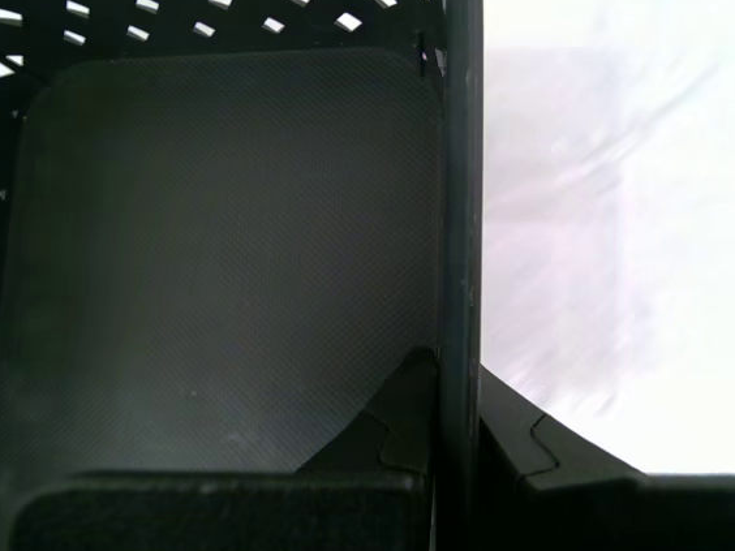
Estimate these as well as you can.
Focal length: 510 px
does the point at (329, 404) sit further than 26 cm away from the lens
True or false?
False
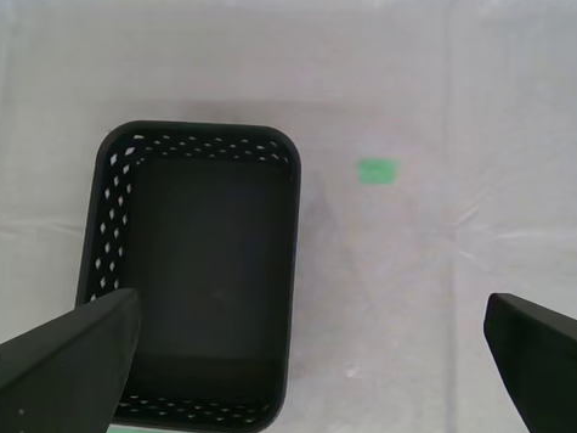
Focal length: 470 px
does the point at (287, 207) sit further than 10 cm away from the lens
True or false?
True
